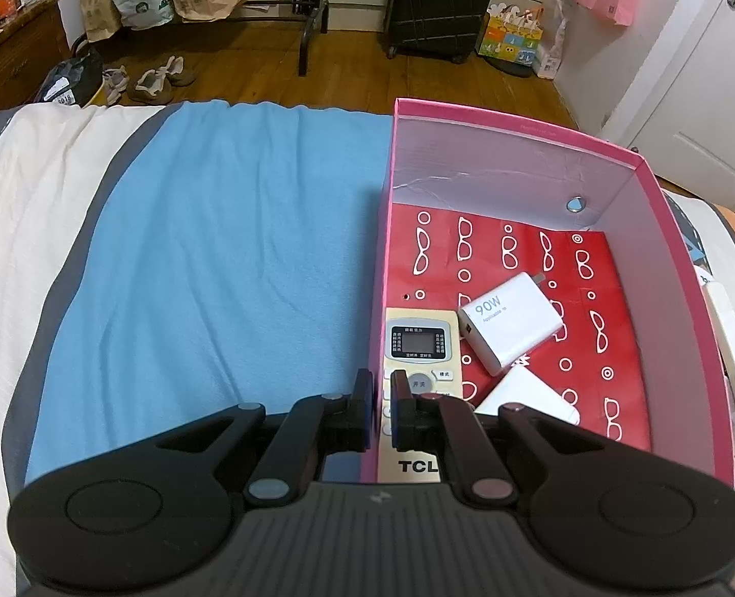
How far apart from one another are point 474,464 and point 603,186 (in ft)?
0.989

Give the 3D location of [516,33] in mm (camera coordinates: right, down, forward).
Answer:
(620, -1115, 1237)

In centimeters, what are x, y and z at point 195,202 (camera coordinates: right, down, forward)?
(-15.3, -8.5, 30.9)

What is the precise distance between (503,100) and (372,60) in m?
0.512

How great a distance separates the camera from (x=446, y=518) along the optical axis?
53mm

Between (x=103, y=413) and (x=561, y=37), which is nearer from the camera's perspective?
(x=103, y=413)

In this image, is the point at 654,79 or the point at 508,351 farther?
the point at 654,79

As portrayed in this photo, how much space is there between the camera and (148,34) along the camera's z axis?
44.40 inches

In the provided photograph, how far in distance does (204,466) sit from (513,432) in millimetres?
67

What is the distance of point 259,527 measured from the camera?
0.051m

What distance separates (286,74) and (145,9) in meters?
0.611

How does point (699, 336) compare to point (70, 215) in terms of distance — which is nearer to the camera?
point (699, 336)

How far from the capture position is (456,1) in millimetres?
1033

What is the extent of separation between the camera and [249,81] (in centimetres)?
107.9

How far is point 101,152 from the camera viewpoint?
12.80 inches

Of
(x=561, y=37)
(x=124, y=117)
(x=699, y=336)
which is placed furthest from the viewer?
(x=561, y=37)

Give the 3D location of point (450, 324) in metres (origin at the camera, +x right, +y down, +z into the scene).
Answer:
(0.056, 0.017, 0.252)

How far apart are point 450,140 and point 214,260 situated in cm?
20.1

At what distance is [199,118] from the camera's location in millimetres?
368

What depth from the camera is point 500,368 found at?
0.231 m

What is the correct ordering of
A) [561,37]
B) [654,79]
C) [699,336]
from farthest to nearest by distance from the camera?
[561,37] > [654,79] > [699,336]

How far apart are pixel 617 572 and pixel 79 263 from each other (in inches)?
14.77

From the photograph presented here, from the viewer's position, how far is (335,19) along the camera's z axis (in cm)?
126.2
